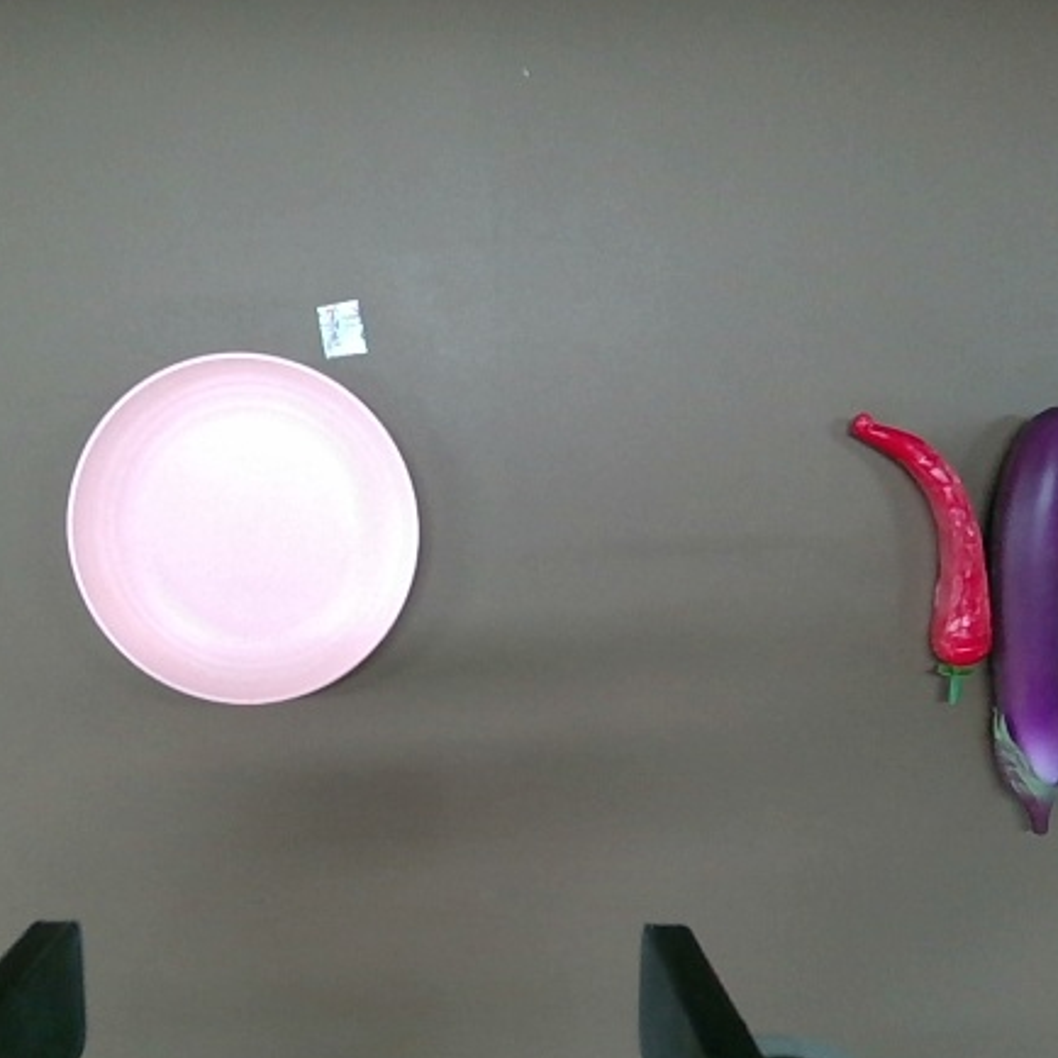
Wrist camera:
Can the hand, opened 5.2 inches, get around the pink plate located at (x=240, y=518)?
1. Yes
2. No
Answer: 2
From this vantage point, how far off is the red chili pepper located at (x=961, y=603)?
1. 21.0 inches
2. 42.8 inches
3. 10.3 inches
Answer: 1
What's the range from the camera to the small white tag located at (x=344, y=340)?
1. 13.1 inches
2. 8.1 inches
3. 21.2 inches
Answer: 3
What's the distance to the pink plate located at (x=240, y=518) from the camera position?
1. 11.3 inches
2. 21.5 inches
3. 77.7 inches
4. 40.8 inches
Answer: 2
